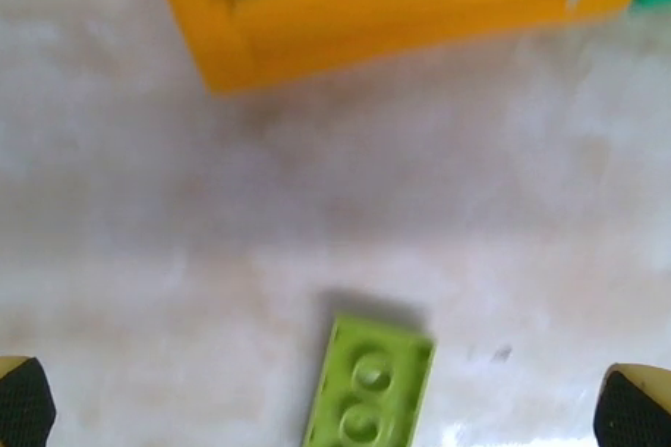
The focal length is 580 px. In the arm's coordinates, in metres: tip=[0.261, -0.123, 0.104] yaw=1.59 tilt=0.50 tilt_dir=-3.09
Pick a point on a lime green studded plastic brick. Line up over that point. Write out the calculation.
Lime green studded plastic brick: pixel (362, 421)
Where the gripper would land: (324, 298)
Gap right in the picture ~ 0.012 m
Gap up in the picture ~ -0.036 m
Picture right, in the arm's axes = (cos(yaw), sin(yaw)) = (cos(1.59), sin(1.59)) = (-0.019, 1.000)
Picture up, in the arm's axes = (-sin(yaw), cos(yaw)) = (-1.000, -0.019)
Move = gap right * picture right + gap up * picture up = 0.012 * (-0.019, 1.000) + (-0.036) * (-1.000, -0.019) = (0.036, 0.013) m
Goal = tip + move = (0.261, -0.123) + (0.036, 0.013) = (0.297, -0.110) m
Length of the move = sqrt(0.036**2 + 0.013**2) = 0.038 m
Already lined up (within 0.02 m)? 0.038 >= 0.02, so no
